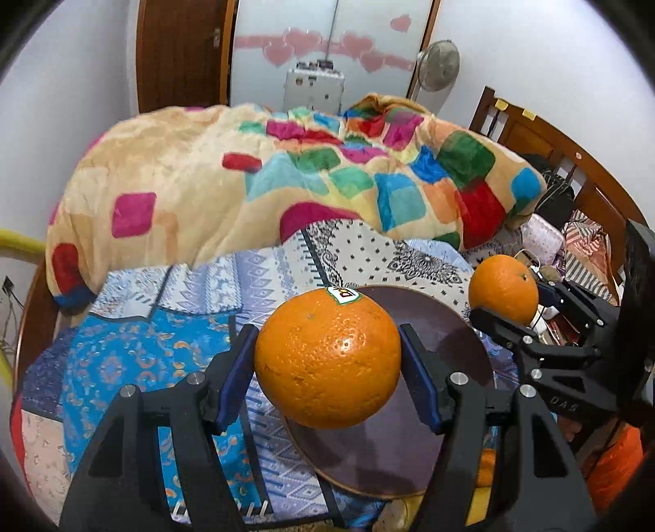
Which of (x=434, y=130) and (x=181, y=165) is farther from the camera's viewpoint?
(x=434, y=130)

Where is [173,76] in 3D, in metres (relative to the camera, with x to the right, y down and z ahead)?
(-1.395, -1.692, 1.463)

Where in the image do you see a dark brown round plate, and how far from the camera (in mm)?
[392,436], 160 mm

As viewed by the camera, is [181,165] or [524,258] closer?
[181,165]

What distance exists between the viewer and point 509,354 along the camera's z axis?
8.80 inches

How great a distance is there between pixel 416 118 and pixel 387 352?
796 mm

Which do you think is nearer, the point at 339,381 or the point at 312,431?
the point at 339,381

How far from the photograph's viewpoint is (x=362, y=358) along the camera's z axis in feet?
0.287

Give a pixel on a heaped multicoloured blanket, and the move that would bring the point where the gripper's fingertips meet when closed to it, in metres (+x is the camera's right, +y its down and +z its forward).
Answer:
(287,180), offset (-0.065, -0.167, 0.254)

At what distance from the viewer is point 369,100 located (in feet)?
2.800

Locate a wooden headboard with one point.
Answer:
(565, 164)

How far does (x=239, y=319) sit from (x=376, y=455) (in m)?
0.169

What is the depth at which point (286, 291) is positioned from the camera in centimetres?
31.7

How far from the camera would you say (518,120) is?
0.926 metres

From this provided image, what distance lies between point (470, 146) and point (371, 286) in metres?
0.545

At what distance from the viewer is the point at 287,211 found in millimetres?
352

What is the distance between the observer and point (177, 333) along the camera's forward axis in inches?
7.77

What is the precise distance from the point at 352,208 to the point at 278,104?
63.88 inches

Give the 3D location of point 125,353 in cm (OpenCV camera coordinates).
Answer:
(-19.1, 8.4, 16.8)

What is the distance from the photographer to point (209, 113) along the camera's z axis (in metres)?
0.625
